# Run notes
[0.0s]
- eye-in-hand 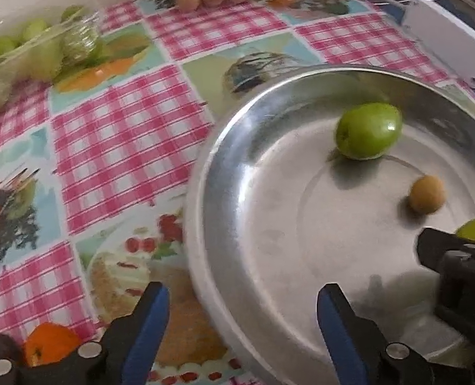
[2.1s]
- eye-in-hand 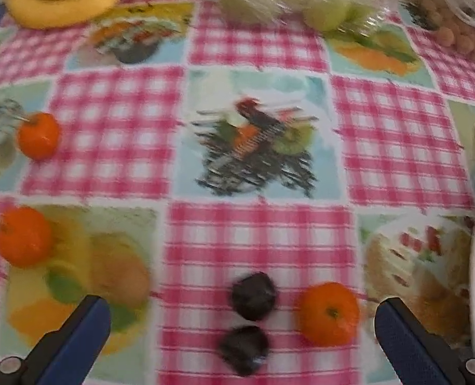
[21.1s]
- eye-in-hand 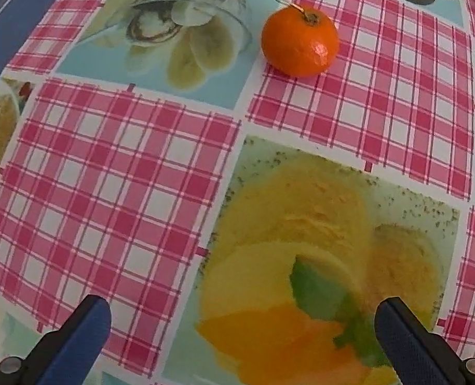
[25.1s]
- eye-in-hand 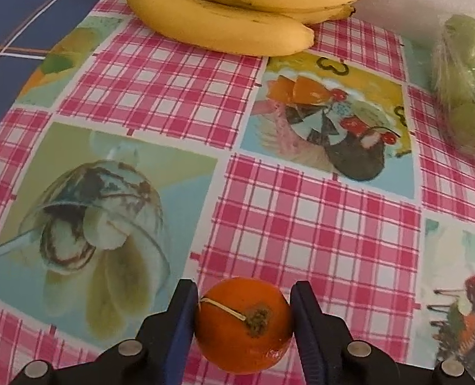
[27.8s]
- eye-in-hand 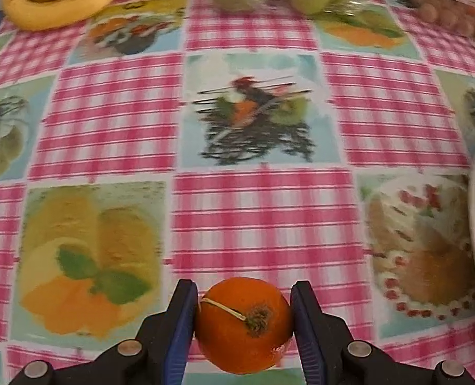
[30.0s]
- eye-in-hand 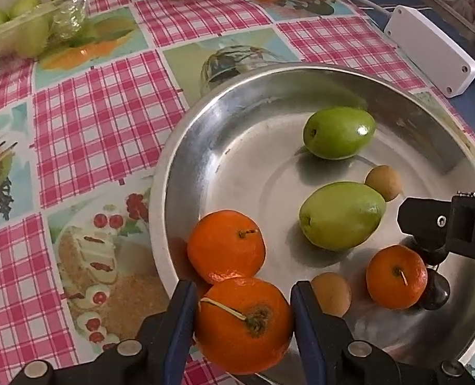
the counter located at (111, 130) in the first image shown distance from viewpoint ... 22.8 centimetres
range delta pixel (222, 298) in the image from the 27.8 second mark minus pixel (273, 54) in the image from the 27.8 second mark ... -16.5 centimetres
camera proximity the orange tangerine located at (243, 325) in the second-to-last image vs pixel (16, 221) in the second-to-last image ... the orange tangerine located at (243, 325) in the second-to-last image
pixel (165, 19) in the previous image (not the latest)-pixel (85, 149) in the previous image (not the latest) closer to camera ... pixel (85, 149) in the previous image (not the latest)
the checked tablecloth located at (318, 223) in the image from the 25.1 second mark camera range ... 16.5 centimetres
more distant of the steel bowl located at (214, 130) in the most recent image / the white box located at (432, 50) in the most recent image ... the white box
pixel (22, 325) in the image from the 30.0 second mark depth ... 14.8 centimetres
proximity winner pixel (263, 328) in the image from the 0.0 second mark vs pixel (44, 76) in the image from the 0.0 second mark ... pixel (263, 328) in the image from the 0.0 second mark
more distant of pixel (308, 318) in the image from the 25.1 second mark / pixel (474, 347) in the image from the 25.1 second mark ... pixel (474, 347) in the image from the 25.1 second mark
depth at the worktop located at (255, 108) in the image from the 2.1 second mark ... 23.6 centimetres
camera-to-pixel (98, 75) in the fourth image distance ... 19.8 centimetres
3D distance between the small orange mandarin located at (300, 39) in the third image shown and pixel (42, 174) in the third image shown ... 13.9 centimetres
